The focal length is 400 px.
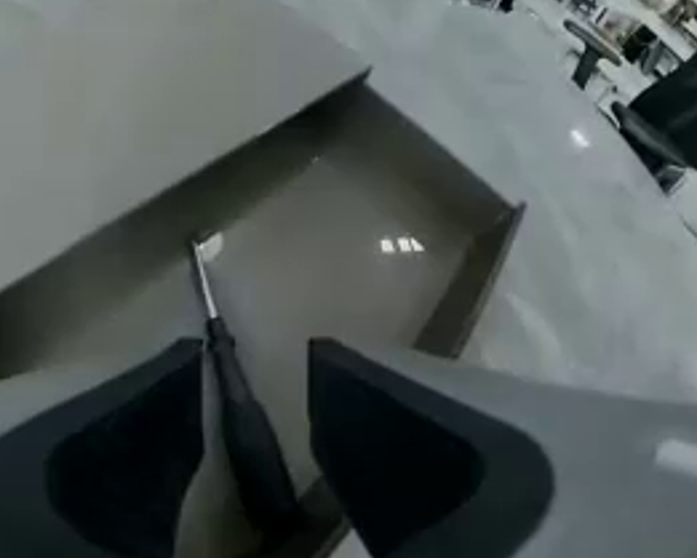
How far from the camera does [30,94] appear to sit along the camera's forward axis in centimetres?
10.9

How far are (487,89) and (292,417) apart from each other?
0.338 m

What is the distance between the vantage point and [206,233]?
0.539 feet

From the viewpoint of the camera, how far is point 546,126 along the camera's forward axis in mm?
366

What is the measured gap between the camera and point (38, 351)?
4.55 inches

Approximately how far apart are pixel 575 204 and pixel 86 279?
34.1cm

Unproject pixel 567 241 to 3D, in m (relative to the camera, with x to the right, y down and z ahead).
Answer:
(0.158, -0.020, 0.289)

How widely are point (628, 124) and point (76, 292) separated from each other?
3.509 feet

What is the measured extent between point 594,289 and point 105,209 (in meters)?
0.297

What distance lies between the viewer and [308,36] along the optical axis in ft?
0.643

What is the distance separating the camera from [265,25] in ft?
0.611

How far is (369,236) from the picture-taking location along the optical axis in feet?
0.677

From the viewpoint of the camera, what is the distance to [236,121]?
0.477 ft

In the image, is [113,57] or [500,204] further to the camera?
[500,204]

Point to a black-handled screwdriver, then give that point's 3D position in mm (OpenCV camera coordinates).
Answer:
(236, 415), at (-35, 46, 133)

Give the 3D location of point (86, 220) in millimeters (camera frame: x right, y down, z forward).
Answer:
(-76, -14, 103)

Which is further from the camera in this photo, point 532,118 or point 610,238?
point 532,118

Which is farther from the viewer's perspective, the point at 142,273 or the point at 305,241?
the point at 305,241
